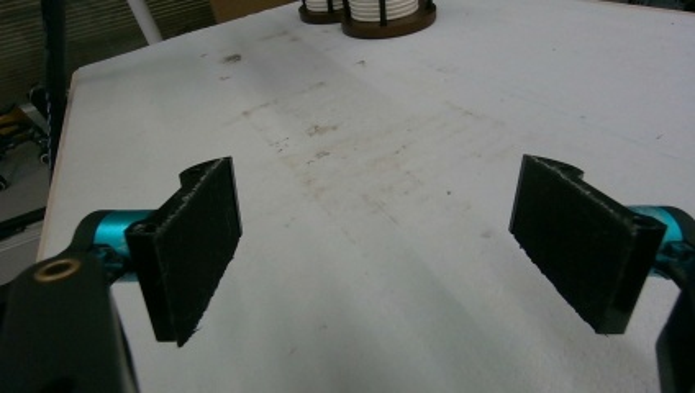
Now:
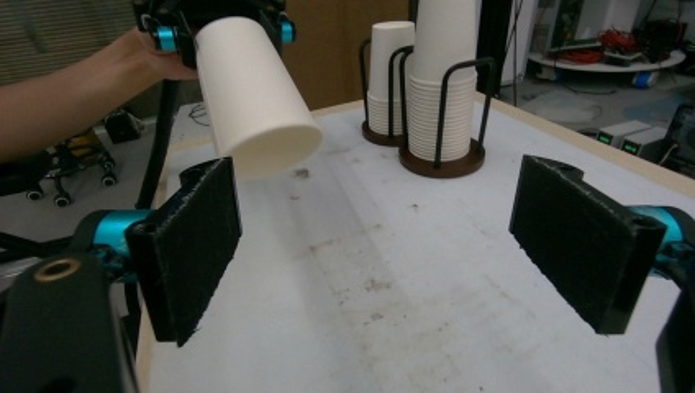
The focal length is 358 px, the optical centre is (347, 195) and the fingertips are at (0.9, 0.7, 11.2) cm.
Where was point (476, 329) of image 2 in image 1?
[437, 145]
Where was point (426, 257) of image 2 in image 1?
[377, 99]
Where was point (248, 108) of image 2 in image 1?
out of view
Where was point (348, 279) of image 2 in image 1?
[288, 130]
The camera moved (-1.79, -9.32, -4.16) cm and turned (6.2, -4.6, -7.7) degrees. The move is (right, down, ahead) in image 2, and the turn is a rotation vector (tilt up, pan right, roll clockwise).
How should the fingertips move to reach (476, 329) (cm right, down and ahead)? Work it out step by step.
Match in image 1: (437, 145)
Lens distortion: small
Corrected for the turn = (437, 145) rotated by (-6.2, 4.6, 7.7) degrees = (471, 198)
Shift in y = 198 - 329 = -131 px
Pixels from centre = 198 - 195 = 3 px
Depth = (focal length * move down - pixels from centre * move ahead) / shift = (358 * (-9.32) - 3 * (-4.16)) / (-131) = (-3336.56 - (-12.48)) / (-131) = -3324.08 / (-131) = 25.4 cm
Right of the camera = (x - centre x) * depth / focal length = (476 - 347) * 25.4 / 358 = 9.2 cm
Down from the camera = (y - centre y) * depth / focal length = (329 - 195) * 25.4 / 358 = 9.5 cm
Offset = (right, down, depth) - fingertips = (9.2, 9.5, 25.4) - (0.9, 0.7, 11.2) = (8.3, 8.8, 14.2) cm
Would closing now pinch that exact spot? no
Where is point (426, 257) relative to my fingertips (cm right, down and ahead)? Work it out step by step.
Match in image 1: (377, 99)
Lens distortion: small
Corrected for the turn = (377, 99) rotated by (-6.2, 4.6, 7.7) degrees = (415, 145)
Shift in y = 145 - 257 = -112 px
Pixels from centre = 145 - 195 = -50 px
Depth = (focal length * move down - pixels from centre * move ahead) / shift = (358 * (-9.32) - (-50) * (-4.16)) / (-112) = (-3336.56 - 208) / (-112) = -3544.56 / (-112) = 31.6 cm
Right of the camera = (x - centre x) * depth / focal length = (426 - 347) * 31.6 / 358 = 7.0 cm
Down from the camera = (y - centre y) * depth / focal length = (257 - 195) * 31.6 / 358 = 5.5 cm
Offset = (right, down, depth) - fingertips = (7.0, 5.5, 31.6) - (0.9, 0.7, 11.2) = (6.1, 4.8, 20.4) cm
Would closing now pinch that exact spot? no
